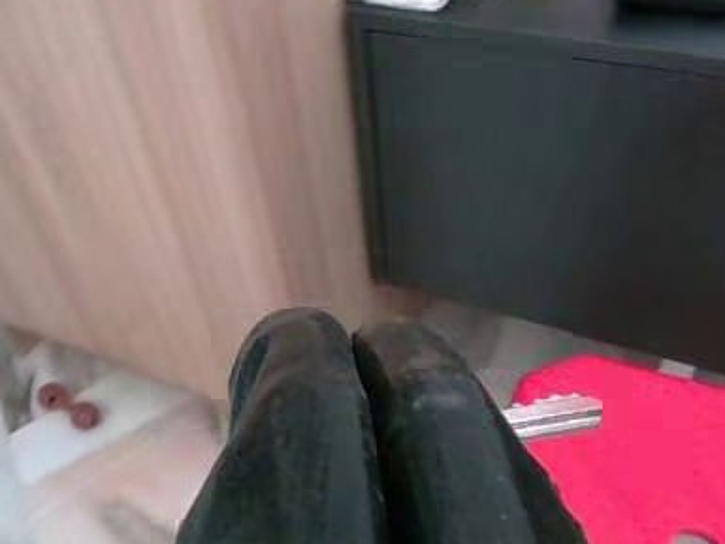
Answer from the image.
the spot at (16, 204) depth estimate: 82.8 centimeters
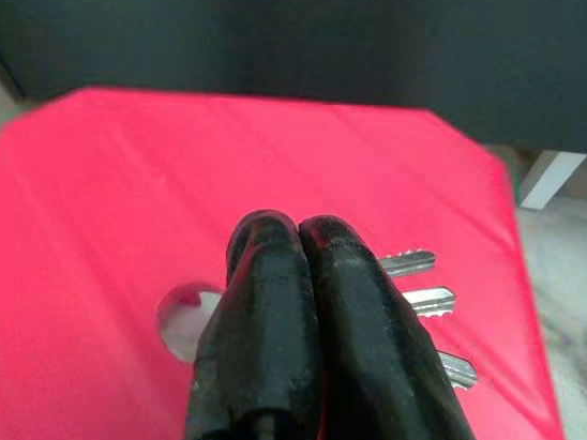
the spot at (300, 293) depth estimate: 6.2 centimeters
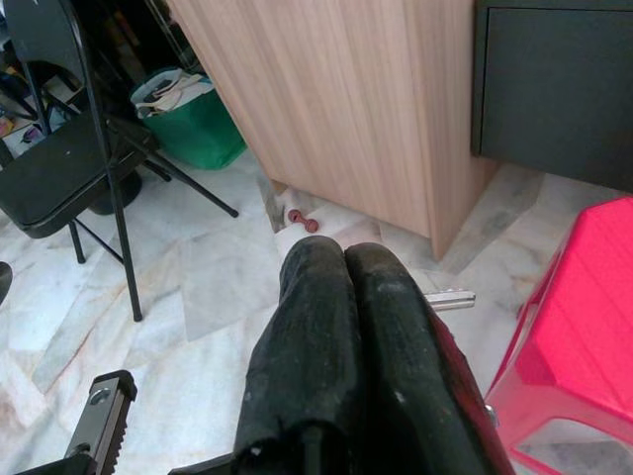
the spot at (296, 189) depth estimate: 124.0 centimeters
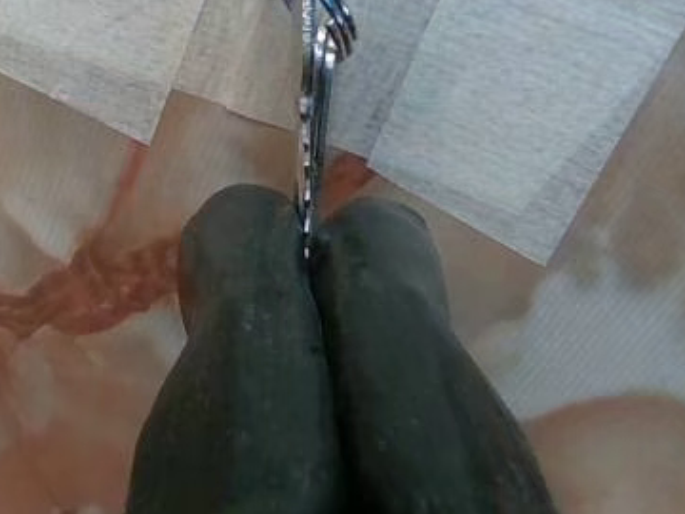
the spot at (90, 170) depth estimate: 12.4 centimeters
